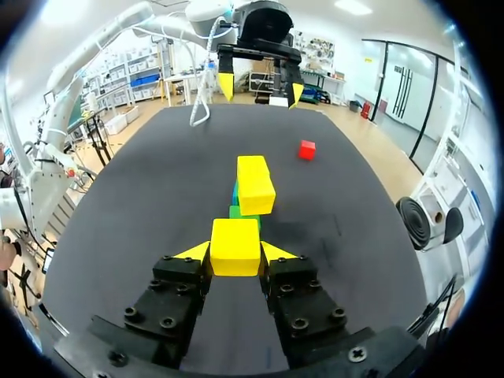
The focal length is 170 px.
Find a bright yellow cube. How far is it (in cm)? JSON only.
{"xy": [235, 246], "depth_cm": 8.9}
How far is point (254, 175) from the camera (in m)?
0.16
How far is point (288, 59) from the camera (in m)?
0.20
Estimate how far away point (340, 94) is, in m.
3.54
